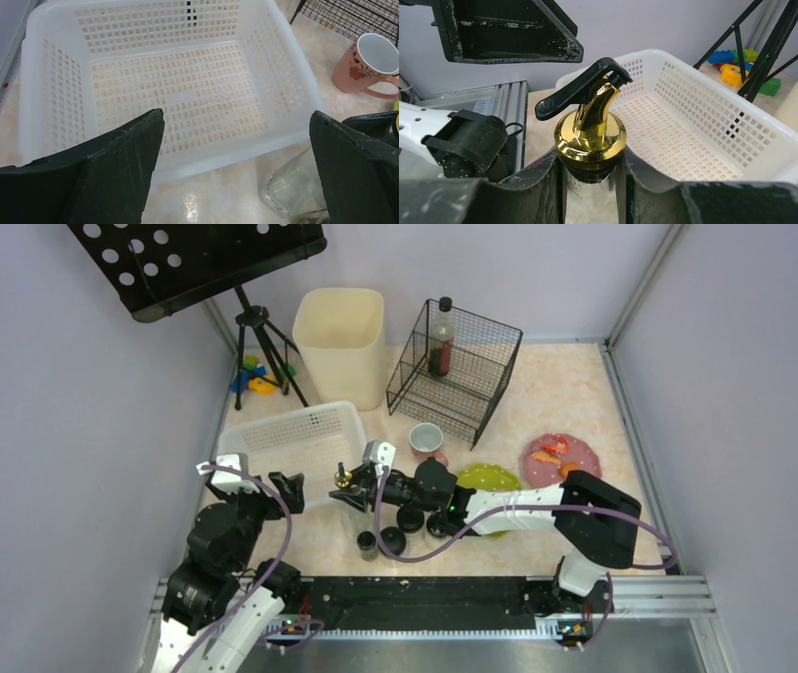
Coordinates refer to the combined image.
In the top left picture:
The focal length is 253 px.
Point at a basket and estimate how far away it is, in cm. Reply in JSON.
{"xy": [176, 78], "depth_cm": 42.5}
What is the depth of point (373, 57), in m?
0.445
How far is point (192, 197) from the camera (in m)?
0.351
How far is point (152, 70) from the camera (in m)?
0.422
